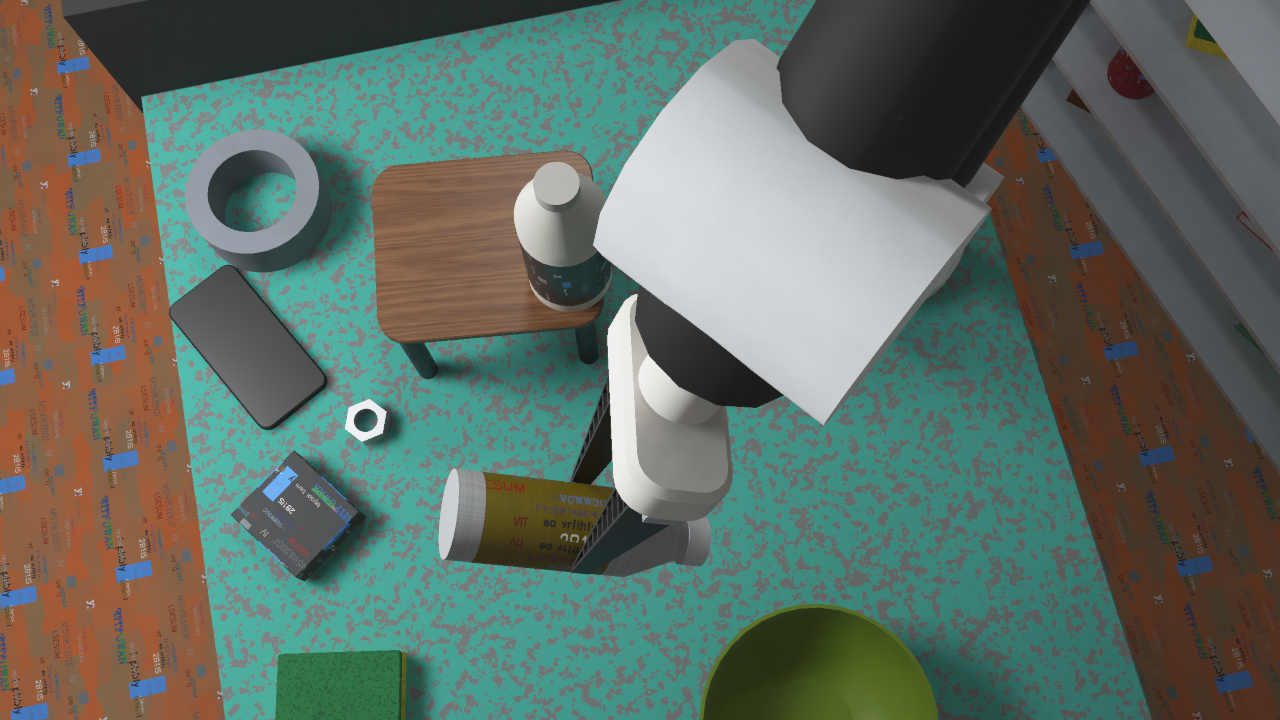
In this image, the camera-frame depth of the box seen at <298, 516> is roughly 41.0 inches.
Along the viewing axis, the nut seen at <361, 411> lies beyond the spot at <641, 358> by 18.6 inches.
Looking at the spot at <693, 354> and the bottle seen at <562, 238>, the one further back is the bottle seen at <562, 238>.
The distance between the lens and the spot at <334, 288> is 44.3 inches.
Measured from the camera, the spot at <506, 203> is 39.4 inches away.
